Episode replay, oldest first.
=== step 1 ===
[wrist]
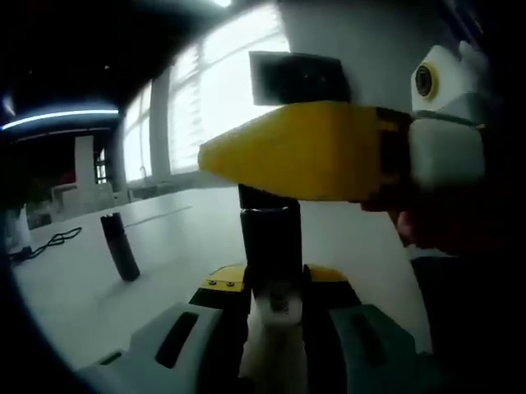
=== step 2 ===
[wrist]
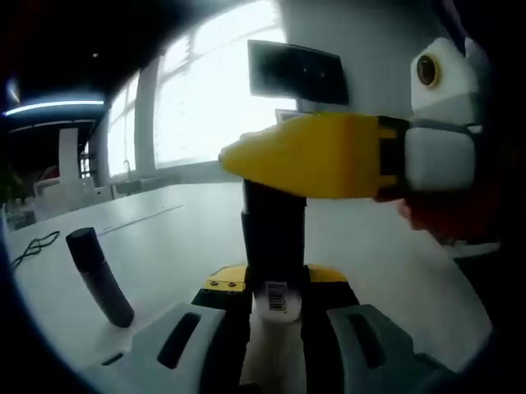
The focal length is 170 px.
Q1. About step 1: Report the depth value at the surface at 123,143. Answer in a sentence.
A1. The distance between the lens and the surface at 123,143 is 2.95 m.

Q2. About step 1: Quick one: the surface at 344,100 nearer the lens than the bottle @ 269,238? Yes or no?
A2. no

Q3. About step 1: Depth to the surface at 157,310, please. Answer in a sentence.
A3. Seen from the camera, the surface at 157,310 lies at a depth of 0.10 m.

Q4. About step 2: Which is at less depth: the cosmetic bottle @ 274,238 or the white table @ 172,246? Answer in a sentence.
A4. In the comparison between the cosmetic bottle @ 274,238 and the white table @ 172,246, the closer to the camera is the cosmetic bottle.

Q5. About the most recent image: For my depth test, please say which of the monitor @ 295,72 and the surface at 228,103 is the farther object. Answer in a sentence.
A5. Of the monitor @ 295,72 and the surface at 228,103, the more remote from the camera is the surface at 228,103.

